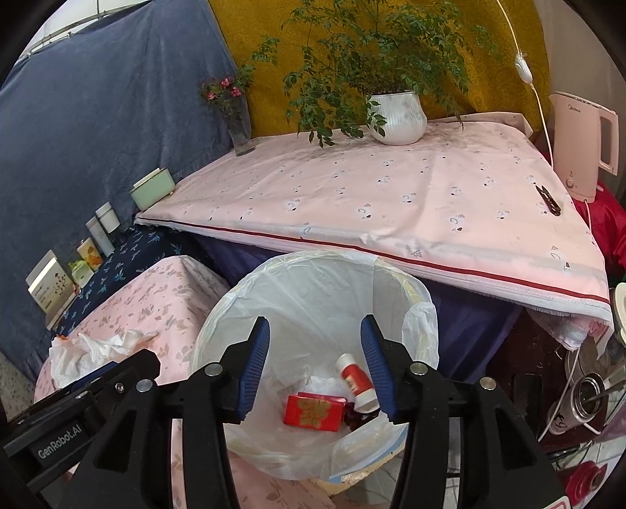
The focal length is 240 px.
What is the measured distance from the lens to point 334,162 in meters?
0.531

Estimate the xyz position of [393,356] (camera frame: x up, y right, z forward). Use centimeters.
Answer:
(-3.5, 3.0, 8.5)

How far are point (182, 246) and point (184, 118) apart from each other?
65.1 centimetres

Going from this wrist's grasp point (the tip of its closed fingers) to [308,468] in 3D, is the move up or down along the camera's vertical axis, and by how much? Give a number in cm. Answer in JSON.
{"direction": "down", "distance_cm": 10.3}

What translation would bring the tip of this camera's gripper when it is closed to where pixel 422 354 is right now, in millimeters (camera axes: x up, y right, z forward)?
(-34, 83, 37)

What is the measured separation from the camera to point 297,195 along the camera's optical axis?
0.422 meters

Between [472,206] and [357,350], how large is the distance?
287mm

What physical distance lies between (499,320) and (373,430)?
1.351 ft

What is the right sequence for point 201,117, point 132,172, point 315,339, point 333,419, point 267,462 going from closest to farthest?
point 267,462 → point 333,419 → point 315,339 → point 132,172 → point 201,117

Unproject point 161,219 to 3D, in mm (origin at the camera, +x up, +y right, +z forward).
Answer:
(136, -479, 642)

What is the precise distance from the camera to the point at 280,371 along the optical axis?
0.374 metres

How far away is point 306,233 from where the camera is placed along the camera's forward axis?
1.045 feet

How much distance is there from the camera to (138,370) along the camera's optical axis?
96 mm

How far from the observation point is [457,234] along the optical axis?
23.5cm

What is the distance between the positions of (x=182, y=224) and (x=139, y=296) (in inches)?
8.62

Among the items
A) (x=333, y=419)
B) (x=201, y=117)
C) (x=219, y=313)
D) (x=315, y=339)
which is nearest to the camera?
(x=219, y=313)

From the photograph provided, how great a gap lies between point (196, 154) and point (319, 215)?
103.0cm

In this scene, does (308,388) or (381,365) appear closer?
(381,365)

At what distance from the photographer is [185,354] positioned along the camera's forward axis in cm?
25.1

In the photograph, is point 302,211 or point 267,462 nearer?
point 267,462

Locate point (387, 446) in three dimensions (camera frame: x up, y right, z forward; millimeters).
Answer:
(-127, 50, 127)

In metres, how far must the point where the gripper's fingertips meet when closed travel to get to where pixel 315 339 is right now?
0.274

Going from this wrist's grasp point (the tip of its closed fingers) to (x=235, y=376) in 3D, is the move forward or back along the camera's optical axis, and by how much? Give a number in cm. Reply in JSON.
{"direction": "back", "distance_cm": 5.4}

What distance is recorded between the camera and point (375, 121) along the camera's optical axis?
0.498 meters

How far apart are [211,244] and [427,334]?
810mm

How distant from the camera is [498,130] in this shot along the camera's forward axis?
0.472 meters

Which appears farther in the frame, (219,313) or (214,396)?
(219,313)
